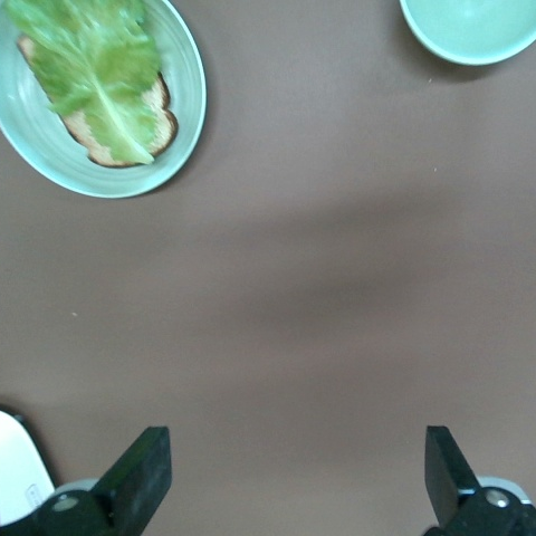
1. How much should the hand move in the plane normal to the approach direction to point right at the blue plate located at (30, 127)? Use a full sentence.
Aligning the claw with the blue plate located at (30, 127) in the gripper frame takes 27.2 cm to the left and 17.8 cm up.
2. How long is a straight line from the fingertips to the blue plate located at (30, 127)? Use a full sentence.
From the fingertips, the distance to the blue plate located at (30, 127) comes to 41.7 cm.
